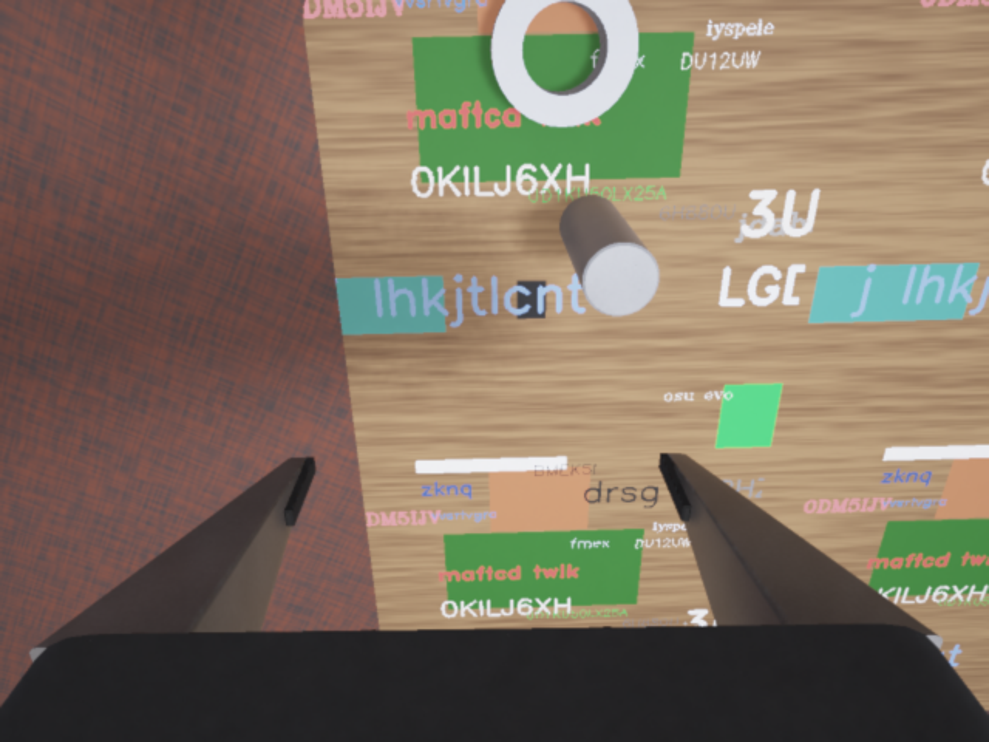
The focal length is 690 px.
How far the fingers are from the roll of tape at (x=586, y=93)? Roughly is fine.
0.16 m.
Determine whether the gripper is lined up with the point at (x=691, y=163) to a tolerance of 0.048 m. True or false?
False.
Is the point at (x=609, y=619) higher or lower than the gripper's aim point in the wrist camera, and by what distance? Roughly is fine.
Down: 0.21 m.
